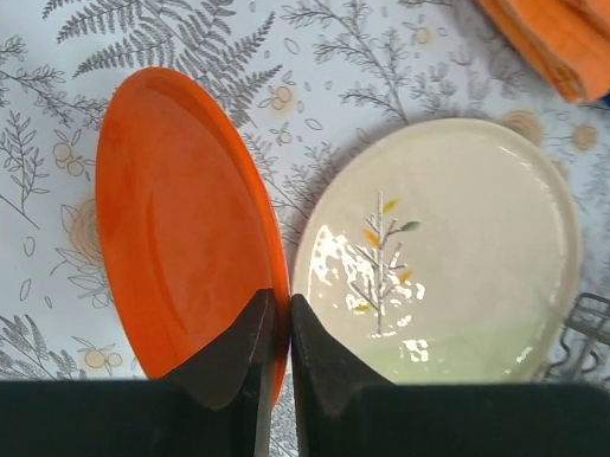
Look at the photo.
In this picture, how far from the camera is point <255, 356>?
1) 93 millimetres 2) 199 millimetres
1) 93 millimetres
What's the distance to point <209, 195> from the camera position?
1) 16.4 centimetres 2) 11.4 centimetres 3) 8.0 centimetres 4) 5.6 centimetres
1) 16.4 centimetres
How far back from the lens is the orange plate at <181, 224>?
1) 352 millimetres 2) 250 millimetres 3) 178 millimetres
3) 178 millimetres
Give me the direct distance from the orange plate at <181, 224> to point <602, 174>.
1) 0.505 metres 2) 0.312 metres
2) 0.312 metres
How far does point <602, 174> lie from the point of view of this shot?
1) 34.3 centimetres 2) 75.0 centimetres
1) 34.3 centimetres
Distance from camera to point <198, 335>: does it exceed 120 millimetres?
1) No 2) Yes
2) Yes
